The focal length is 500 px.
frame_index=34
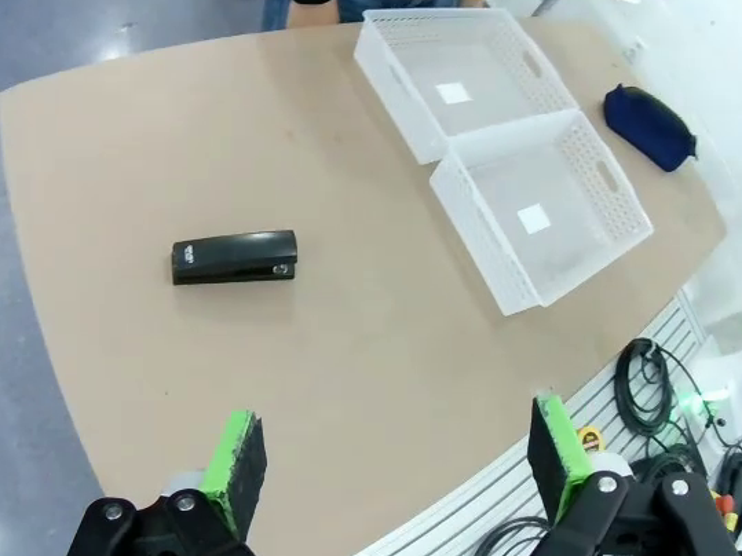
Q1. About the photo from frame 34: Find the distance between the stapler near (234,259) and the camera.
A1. 0.431 m

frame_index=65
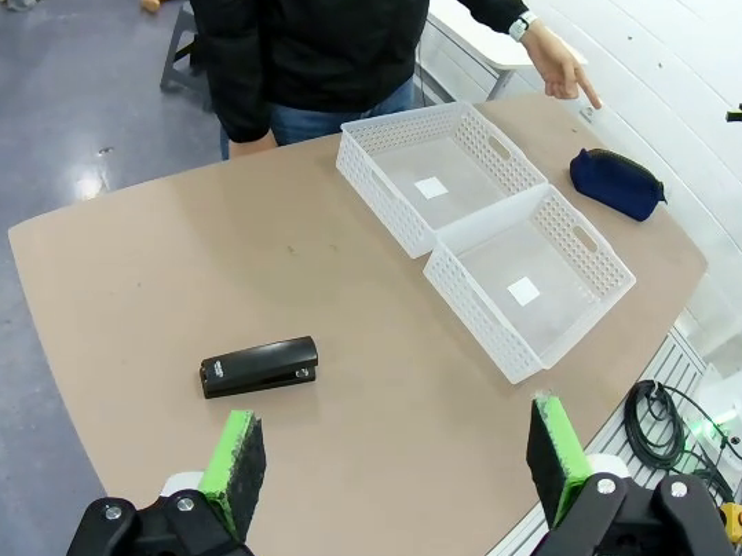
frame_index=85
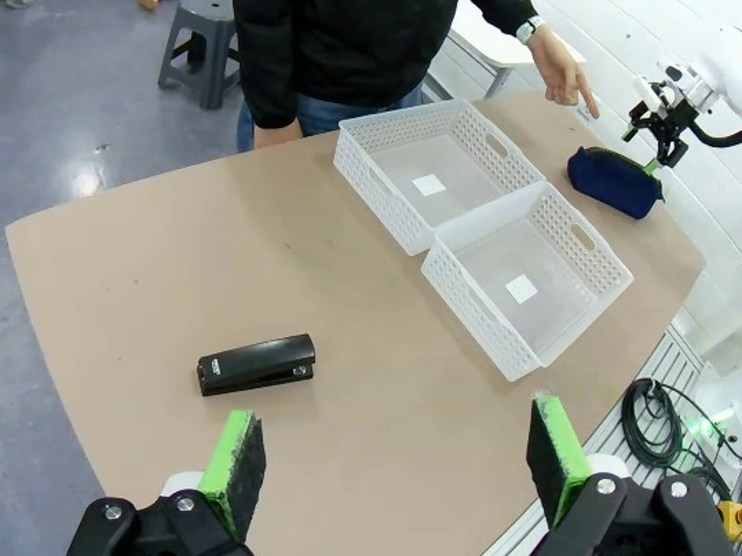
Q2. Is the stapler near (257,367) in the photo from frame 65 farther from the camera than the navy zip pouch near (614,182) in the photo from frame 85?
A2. no

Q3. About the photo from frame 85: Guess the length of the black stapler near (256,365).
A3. 0.116 m

